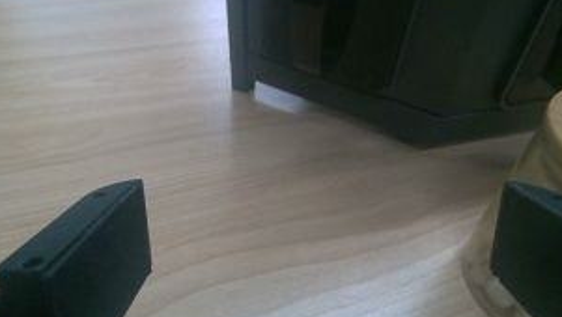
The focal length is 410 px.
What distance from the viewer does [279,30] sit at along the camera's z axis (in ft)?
0.39

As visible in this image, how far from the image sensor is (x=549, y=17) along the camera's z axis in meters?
0.10

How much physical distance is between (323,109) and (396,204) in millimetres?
44

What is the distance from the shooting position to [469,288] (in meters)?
0.09

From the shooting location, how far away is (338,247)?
0.10 metres

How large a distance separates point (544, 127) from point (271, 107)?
84 millimetres

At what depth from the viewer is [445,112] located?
0.360 feet

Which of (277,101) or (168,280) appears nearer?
(168,280)

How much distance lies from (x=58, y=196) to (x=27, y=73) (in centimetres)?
7.4

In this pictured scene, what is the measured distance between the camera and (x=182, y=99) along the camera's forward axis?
0.14 meters

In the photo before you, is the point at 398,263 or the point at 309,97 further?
the point at 309,97

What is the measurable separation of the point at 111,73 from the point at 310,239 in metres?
0.10

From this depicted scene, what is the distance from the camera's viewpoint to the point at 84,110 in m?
0.13

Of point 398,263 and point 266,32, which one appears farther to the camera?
point 266,32

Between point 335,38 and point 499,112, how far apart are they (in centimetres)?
5.3

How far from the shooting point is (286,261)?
0.09m

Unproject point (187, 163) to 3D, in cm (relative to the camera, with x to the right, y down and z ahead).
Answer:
(-2.6, 0.1, 11.4)

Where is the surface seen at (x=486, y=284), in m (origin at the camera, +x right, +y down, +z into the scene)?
(0.042, 0.026, 0.081)

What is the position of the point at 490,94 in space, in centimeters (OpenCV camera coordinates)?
(5.6, -1.7, 10.9)

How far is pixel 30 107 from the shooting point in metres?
0.14

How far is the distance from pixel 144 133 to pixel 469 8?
0.09 meters
